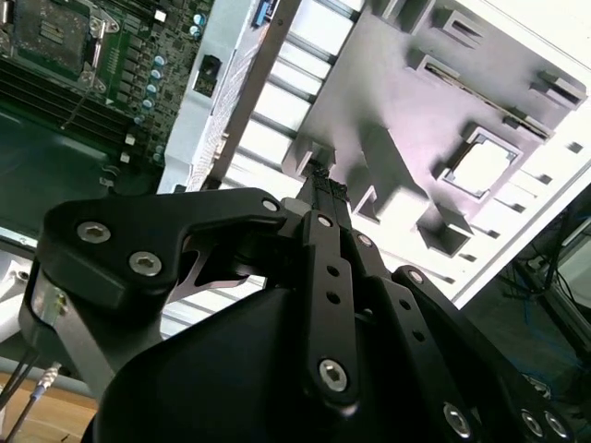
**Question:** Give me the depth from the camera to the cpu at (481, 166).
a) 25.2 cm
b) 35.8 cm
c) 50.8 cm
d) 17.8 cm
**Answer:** b)

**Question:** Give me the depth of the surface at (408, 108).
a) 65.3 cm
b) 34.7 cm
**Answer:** b)

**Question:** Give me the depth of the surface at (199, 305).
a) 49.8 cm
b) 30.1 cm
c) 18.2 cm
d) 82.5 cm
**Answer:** a)

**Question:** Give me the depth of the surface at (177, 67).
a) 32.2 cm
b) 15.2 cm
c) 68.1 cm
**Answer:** a)

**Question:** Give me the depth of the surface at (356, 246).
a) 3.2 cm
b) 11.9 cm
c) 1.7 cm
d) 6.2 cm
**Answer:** b)

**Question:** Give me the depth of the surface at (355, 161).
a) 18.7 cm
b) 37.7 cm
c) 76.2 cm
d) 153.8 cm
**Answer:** b)

